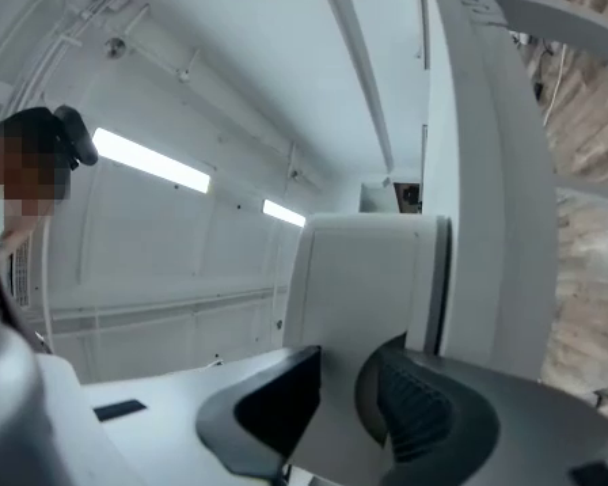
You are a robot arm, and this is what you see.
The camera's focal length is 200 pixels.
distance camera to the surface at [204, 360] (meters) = 3.060
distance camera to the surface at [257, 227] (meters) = 3.703
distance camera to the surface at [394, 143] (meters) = 3.143
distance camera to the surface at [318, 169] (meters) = 4.658
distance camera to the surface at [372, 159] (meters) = 3.743
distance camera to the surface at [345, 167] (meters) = 4.311
